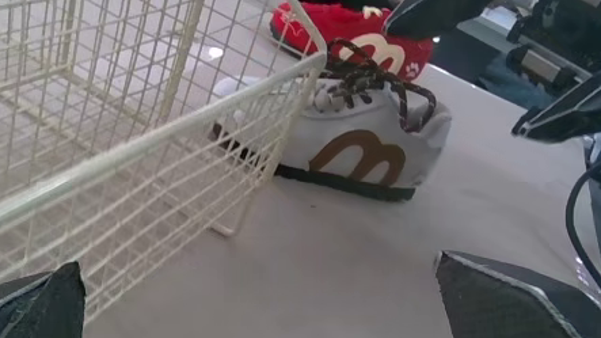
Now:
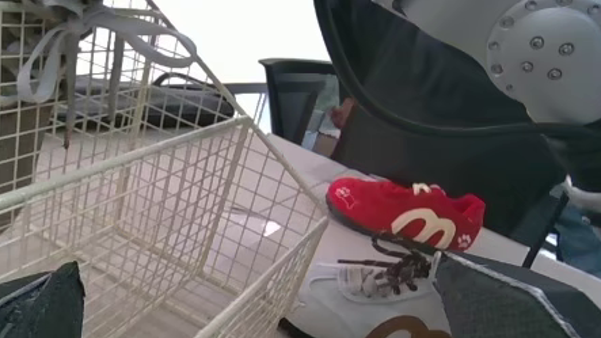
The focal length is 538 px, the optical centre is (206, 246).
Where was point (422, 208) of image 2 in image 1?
[372, 33]
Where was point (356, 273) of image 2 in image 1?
[308, 87]
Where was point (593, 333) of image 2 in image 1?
on the gripper
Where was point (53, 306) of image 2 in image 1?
on the gripper
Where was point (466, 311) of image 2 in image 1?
on the gripper
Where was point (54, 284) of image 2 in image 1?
on the gripper
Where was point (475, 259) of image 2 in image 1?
on the gripper
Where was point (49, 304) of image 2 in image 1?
on the gripper
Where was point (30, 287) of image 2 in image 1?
on the gripper
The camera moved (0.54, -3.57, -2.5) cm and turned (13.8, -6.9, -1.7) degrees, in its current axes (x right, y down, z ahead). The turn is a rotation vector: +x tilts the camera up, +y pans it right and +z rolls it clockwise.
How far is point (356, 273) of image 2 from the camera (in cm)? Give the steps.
Match in image 1: (308, 87)
Lens distortion: small
Without the rotation = (308, 87) rotated by (-13.8, 6.9, 1.7) degrees = (374, 222)
Parallax in y = 222 - 273 = -51 px
Pixels from centre = 222 - 246 = -24 px
Depth = (focal length · move down - pixels from centre · move ahead) / parallax = (538 · (-3.57) - (-24) · (-2.5)) / (-51) = (-1920.66 - 60) / (-51) = -1980.66 / (-51) = 38.8 cm
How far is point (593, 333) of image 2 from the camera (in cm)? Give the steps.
Match in image 1: it moves with the camera, so can't triangulate
Depth by eye ≈ 6.5 cm
